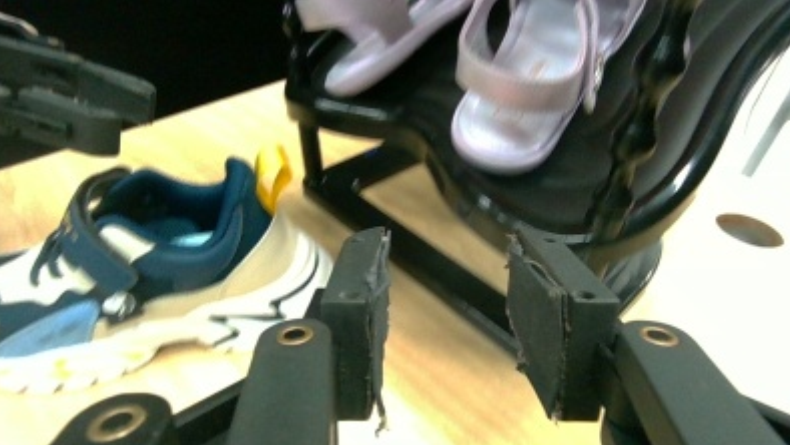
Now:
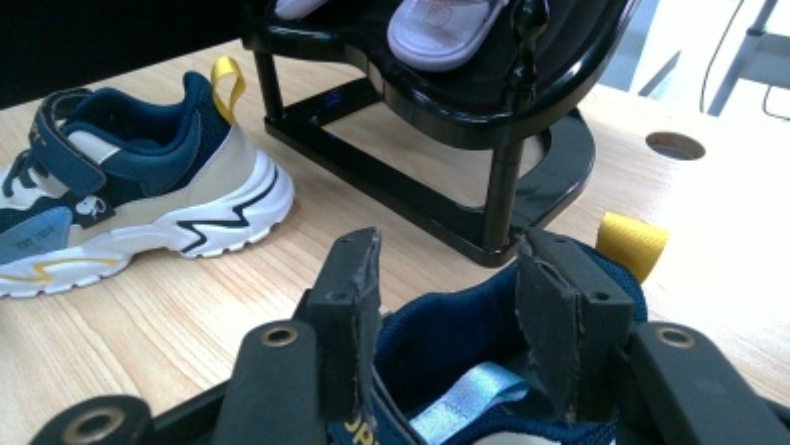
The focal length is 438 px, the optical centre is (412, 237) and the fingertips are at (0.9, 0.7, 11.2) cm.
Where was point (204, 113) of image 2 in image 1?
[246, 207]
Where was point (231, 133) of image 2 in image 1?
[273, 224]
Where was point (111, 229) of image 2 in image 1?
[138, 323]
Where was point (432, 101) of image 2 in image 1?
[499, 210]
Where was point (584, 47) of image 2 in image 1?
[684, 159]
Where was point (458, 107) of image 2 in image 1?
[531, 221]
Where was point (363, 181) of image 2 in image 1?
[408, 262]
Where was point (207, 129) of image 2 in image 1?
[248, 223]
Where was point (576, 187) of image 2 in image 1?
[645, 283]
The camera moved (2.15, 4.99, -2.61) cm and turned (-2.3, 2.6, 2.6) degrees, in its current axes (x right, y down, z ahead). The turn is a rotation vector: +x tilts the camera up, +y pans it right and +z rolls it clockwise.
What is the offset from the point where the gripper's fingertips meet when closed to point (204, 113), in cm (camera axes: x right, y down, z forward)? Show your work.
Same point in image 1: (246, 207)
Lens distortion: small
Corrected for the turn = (246, 207) rotated by (2.3, -2.6, -2.6) degrees = (221, 197)
Parallax in y = 197 − 113 = 84 px
Pixels from centre = 197 − 237 = -40 px
Depth = (focal length × move down − pixels from centre × move ahead) / parallax = (438 × 4.99 − (-40) × (-2.61)) / 84 = (2185.62 − 104.4) / 84 = 2081.22 / 84 = 24.8 cm
Right of the camera = (x − centre x) × depth / focal length = (204 − 412) × 24.8 / 438 = -11.8 cm
Down from the camera = (y − centre y) × depth / focal length = (113 − 237) × 24.8 / 438 = -7.0 cm
From the fingertips = (right, down, depth) − fingertips = (-11.8, -7.0, 24.8) − (0.9, 0.7, 11.2) = (-12.7, -7.7, 13.6) cm
Between the fingers? no
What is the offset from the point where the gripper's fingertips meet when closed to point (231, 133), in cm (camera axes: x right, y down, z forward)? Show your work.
Same point in image 1: (273, 224)
Lens distortion: small
Corrected for the turn = (273, 224) rotated by (2.3, -2.6, -2.6) degrees = (250, 213)
Parallax in y = 213 − 133 = 80 px
Pixels from centre = 213 − 237 = -24 px
Depth = (focal length × move down − pixels from centre × move ahead) / parallax = (438 × 4.99 − (-24) × (-2.61)) / 80 = (2185.62 − 62.64) / 80 = 2122.98 / 80 = 26.5 cm
Right of the camera = (x − centre x) × depth / focal length = (231 − 412) × 26.5 / 438 = -11.0 cm
Down from the camera = (y − centre y) × depth / focal length = (133 − 237) × 26.5 / 438 = -6.3 cm
From the fingertips = (right, down, depth) − fingertips = (-11.0, -6.3, 26.5) − (0.9, 0.7, 11.2) = (-11.9, -7.0, 15.3) cm
Between the fingers? no
